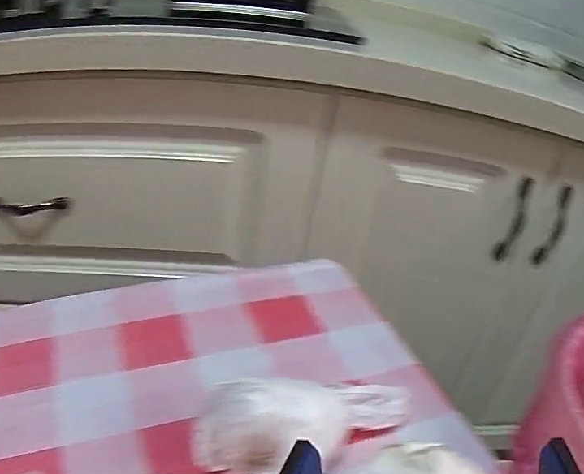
I'd like the distance from the camera to the spot at (101, 317). Answer: 40.7 centimetres
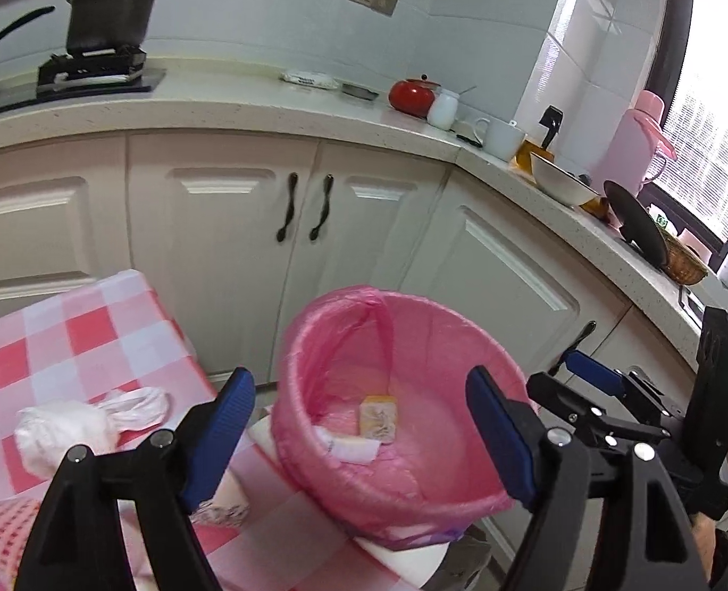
I'd like the distance from the camera to the spot at (334, 239). Answer: 63.0 centimetres
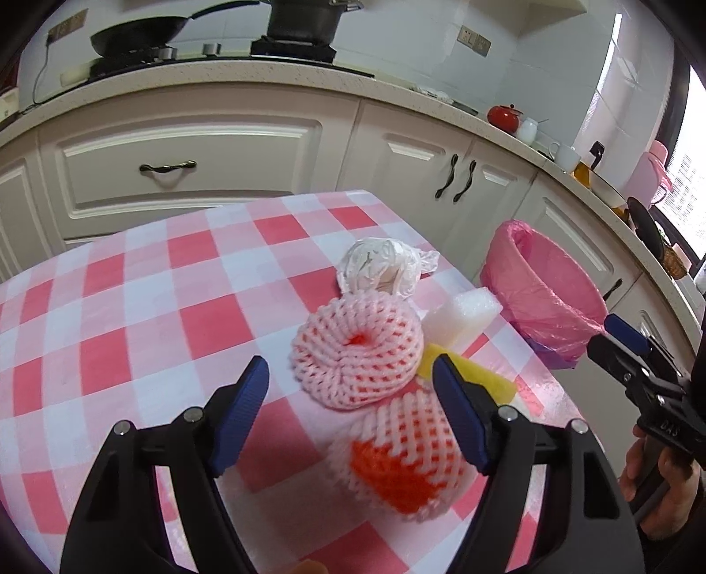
I'd like the distance from the camera to the spot at (522, 436). Answer: 6.0 centimetres
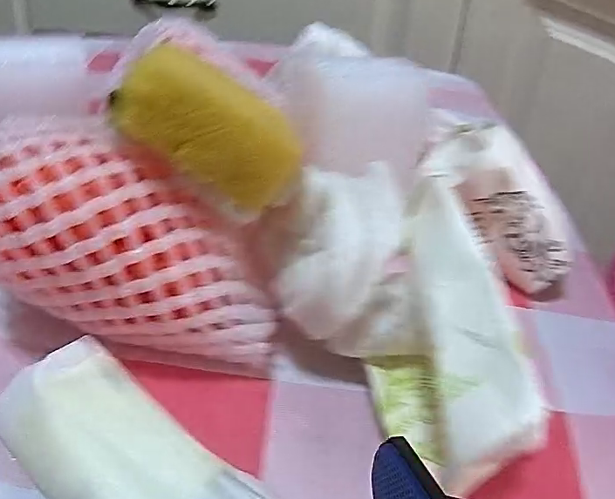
I'd like the distance from the camera to the spot at (235, 219). Answer: 15.6 centimetres
